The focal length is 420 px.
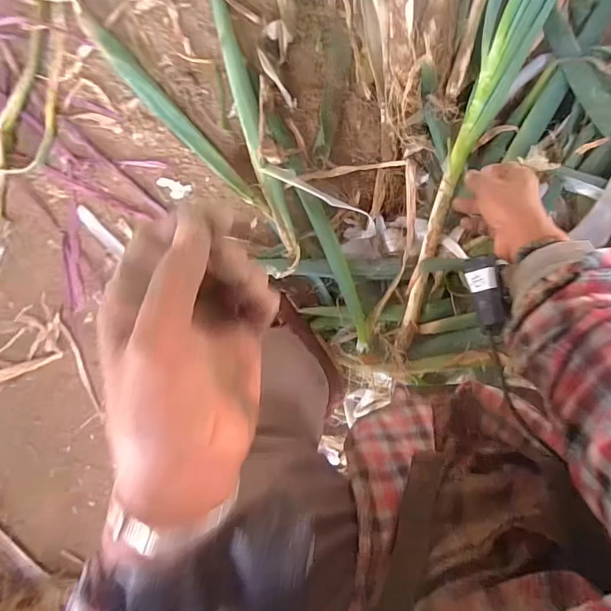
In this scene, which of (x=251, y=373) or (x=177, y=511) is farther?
(x=251, y=373)

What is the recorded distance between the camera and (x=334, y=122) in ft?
1.977

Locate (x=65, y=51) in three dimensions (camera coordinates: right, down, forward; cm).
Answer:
(-32.3, -35.6, 64.1)

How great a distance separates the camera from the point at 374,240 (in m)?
0.590

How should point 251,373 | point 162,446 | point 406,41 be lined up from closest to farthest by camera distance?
point 162,446
point 251,373
point 406,41

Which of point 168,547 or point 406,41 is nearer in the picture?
point 168,547

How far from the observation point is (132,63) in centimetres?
62.8

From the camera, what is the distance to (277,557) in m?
0.198

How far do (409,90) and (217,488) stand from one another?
54.0 cm

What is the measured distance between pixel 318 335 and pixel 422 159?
301mm

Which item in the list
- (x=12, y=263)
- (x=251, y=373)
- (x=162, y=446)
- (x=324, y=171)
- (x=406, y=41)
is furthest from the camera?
(x=12, y=263)

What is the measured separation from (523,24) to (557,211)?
246 millimetres

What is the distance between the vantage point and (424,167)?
1.904 ft

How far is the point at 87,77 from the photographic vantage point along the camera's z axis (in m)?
0.646

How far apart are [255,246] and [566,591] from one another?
0.550m

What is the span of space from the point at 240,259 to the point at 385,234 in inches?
16.81

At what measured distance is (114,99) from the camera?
646 millimetres

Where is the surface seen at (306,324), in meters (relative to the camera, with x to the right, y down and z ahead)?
(0.010, 0.028, 0.643)

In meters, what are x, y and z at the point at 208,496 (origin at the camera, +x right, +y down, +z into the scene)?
(-0.042, 0.088, 0.205)

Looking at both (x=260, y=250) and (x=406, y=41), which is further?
(x=260, y=250)

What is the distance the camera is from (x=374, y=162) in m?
0.614

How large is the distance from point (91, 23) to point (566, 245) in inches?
26.77

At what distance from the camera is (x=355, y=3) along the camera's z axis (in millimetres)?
551
